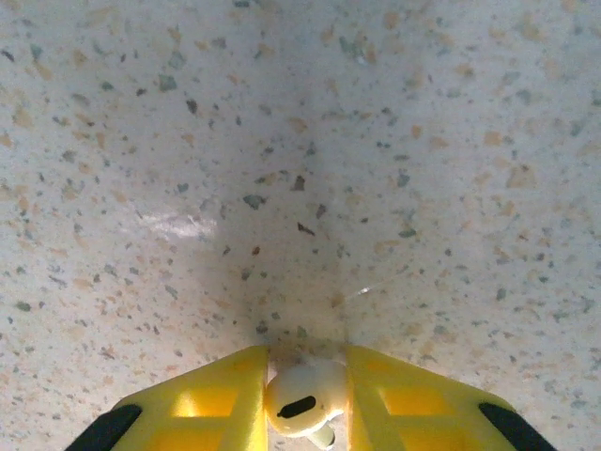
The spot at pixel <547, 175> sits seven centimetres from the camera.
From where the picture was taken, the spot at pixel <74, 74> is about seven centimetres away.
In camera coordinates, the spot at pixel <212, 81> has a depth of six centimetres.
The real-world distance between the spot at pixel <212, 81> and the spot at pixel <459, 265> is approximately six centimetres.
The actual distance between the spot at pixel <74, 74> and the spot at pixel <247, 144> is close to three centimetres.
